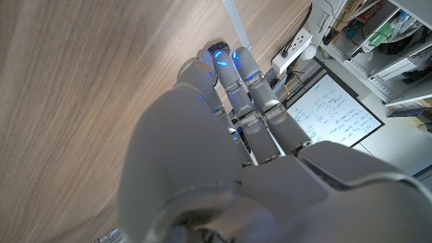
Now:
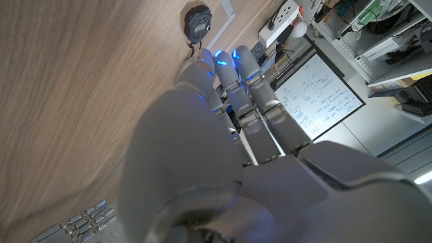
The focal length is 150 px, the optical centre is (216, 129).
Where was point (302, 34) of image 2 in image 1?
[311, 56]
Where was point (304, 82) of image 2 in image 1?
[316, 102]
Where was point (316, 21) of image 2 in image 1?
[325, 43]
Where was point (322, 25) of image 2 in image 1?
[331, 47]
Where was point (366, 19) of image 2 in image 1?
[377, 41]
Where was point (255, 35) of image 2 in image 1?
[269, 62]
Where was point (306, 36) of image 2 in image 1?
[315, 58]
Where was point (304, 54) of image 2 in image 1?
[314, 75]
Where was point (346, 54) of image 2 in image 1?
[358, 74]
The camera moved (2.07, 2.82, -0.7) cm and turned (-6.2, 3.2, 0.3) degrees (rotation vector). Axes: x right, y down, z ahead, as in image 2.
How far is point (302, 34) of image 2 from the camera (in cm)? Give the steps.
Same point in image 1: (311, 56)
Lens distortion: small, but non-square pixels can throw off triangulation
Depth ≈ 138.4 cm
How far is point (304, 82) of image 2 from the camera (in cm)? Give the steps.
Same point in image 1: (316, 102)
Lens distortion: small, but non-square pixels can throw off triangulation
Depth ≈ 186.0 cm
